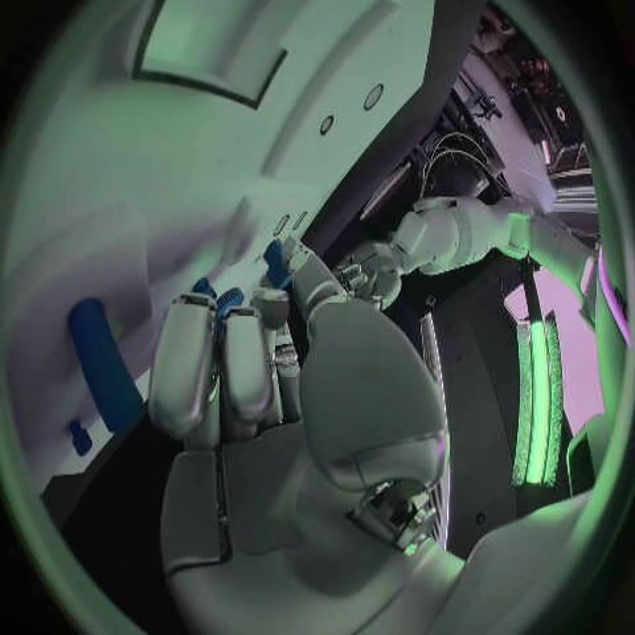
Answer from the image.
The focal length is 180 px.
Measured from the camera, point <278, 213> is 5.5 in away.
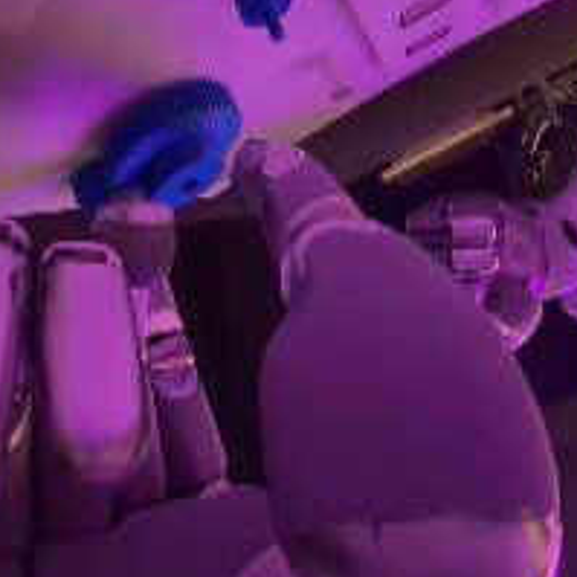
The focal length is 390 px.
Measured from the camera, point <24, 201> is 5.7 in away.
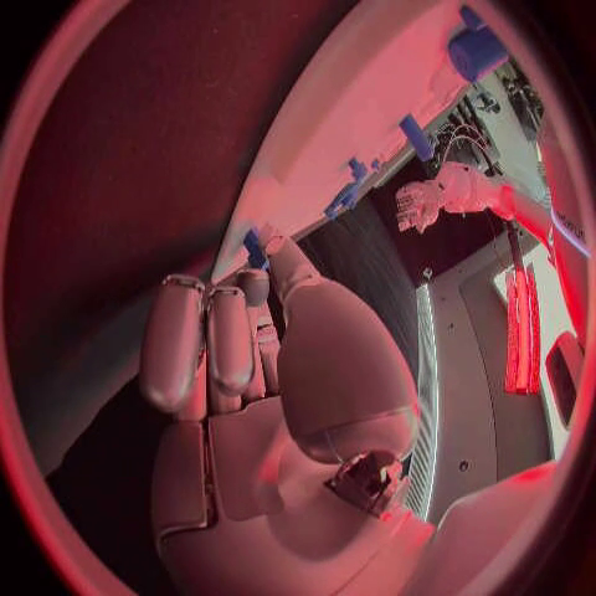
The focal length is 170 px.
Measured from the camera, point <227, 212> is 3.8 in away.
